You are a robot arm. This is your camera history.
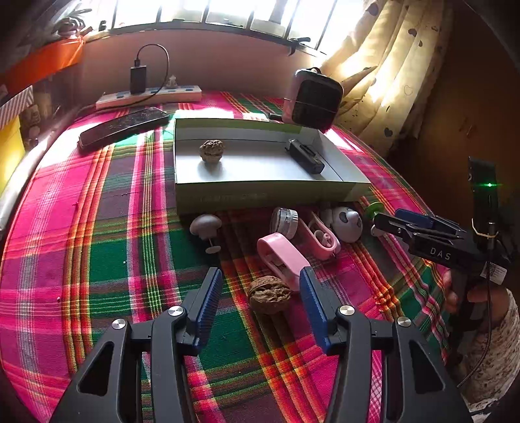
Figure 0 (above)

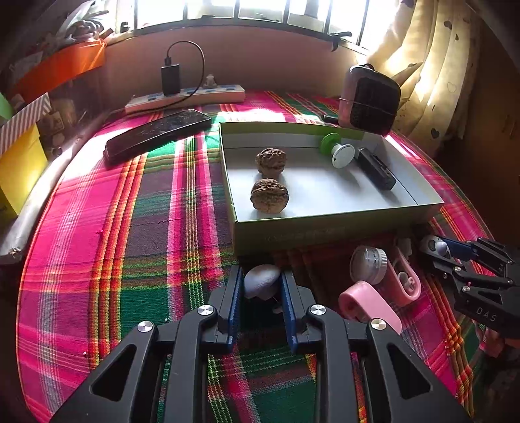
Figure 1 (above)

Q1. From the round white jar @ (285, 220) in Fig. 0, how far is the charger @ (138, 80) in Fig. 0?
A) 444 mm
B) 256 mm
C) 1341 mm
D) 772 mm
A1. A) 444 mm

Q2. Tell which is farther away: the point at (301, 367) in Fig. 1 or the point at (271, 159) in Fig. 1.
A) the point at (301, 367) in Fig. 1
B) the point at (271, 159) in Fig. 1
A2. B) the point at (271, 159) in Fig. 1

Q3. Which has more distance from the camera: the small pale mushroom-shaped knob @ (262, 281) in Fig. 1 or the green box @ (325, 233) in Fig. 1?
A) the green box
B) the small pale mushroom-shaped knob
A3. A) the green box

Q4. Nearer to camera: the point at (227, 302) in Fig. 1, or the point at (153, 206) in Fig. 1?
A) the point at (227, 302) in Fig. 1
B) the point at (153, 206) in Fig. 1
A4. A) the point at (227, 302) in Fig. 1

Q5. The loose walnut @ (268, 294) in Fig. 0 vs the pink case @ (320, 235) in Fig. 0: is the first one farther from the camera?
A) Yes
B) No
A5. B) No

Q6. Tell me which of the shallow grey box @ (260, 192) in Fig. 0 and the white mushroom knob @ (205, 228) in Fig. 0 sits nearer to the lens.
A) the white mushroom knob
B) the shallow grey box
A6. A) the white mushroom knob

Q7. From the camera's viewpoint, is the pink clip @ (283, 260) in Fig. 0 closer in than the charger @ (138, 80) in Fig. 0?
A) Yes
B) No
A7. A) Yes

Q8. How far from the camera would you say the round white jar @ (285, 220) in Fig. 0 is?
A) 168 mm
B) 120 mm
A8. A) 168 mm

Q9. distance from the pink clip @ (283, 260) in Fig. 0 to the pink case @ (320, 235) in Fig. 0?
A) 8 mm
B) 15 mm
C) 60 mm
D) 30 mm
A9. C) 60 mm

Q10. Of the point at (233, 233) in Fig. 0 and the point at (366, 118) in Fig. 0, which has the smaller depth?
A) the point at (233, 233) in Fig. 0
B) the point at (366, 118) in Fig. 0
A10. A) the point at (233, 233) in Fig. 0

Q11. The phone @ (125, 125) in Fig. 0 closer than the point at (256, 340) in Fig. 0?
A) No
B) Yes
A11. A) No

